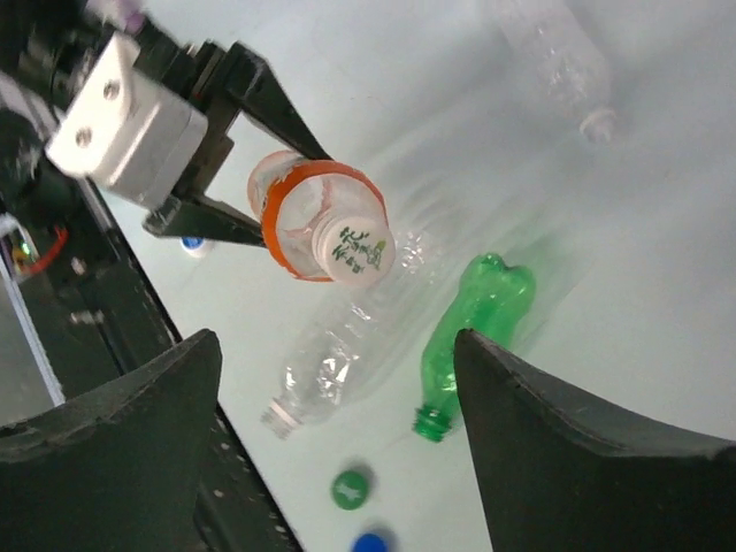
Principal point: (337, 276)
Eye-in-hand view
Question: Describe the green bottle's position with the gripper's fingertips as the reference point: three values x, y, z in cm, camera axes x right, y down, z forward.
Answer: (12.8, -1.0, 24.5)

